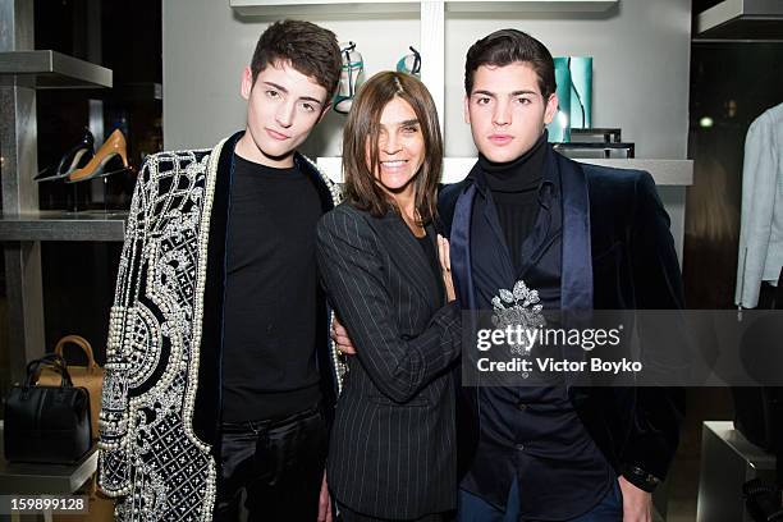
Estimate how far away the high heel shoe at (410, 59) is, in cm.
217.4
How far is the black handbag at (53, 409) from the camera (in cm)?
189.4
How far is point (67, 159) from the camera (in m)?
2.26
